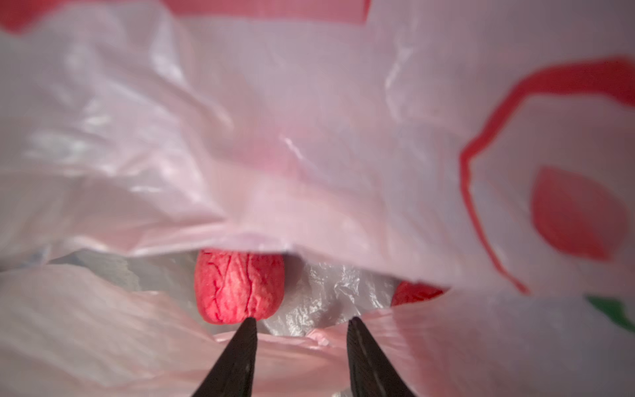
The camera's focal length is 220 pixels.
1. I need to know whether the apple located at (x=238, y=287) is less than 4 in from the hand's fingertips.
Yep
